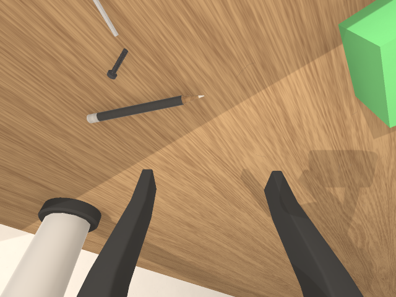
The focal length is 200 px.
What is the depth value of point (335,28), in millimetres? 148 millimetres
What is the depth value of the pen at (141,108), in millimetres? 187 millimetres
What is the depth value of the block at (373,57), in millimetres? 125 millimetres
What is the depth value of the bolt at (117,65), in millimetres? 162 millimetres
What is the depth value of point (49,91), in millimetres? 184 millimetres
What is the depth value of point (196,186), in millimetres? 292 millimetres
